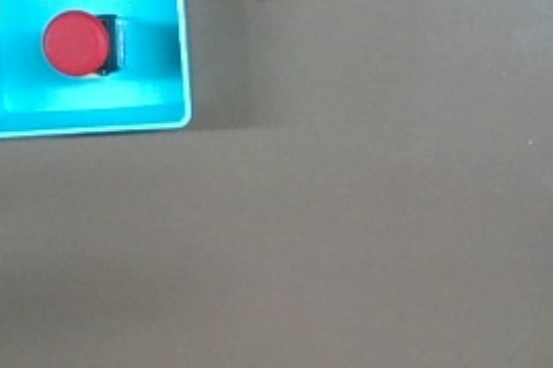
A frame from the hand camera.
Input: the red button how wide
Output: Approximately 1.5 inches
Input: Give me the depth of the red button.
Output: Approximately 18.2 inches
